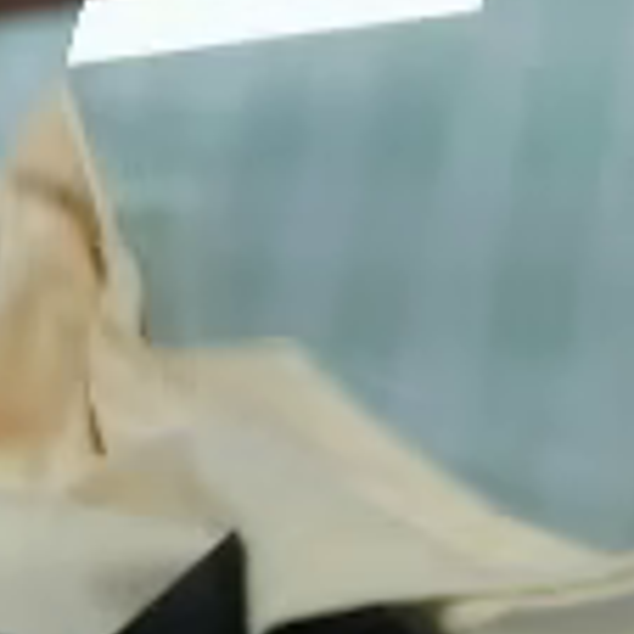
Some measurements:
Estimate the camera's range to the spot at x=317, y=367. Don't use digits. twenty-three inches
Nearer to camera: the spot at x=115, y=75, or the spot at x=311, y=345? the spot at x=311, y=345
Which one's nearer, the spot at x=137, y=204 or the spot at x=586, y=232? the spot at x=586, y=232
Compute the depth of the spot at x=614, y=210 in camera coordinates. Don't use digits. twenty-one inches
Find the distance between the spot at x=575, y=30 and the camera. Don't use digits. twenty-two inches
